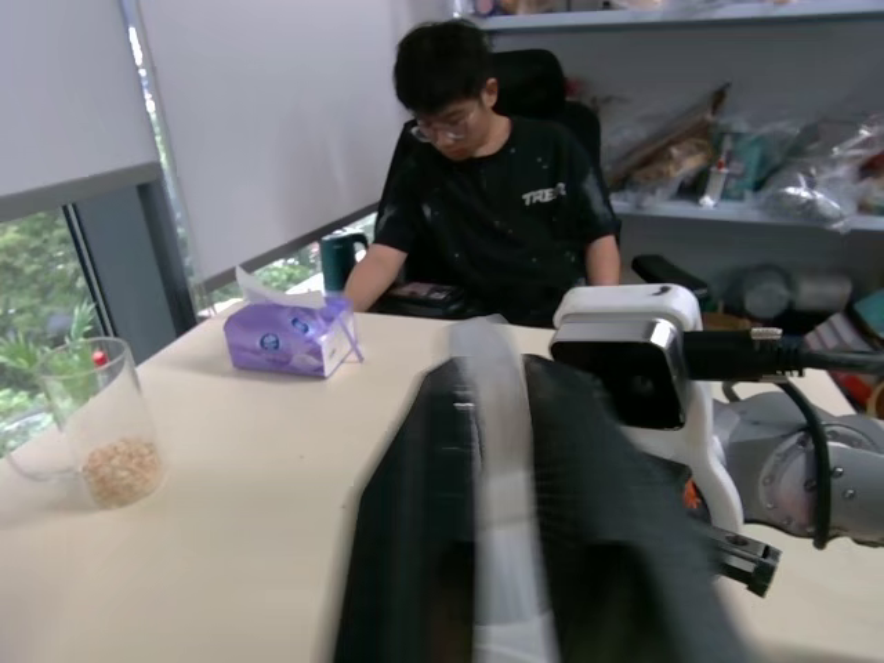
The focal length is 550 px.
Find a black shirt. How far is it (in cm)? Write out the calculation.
Location: (511, 217)
Endpoints: (415, 150), (583, 255)
Size in the image = sqrt((583 - 415)^2 + (255 - 150)^2) = 198 px
Physical size: about 41.5 cm
Depth = focal length * physical size / size in the image = 550 * 41.5 / 198 = 115.3 cm
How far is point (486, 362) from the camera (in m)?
0.10
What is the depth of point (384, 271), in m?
1.10
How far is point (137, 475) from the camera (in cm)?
42.6
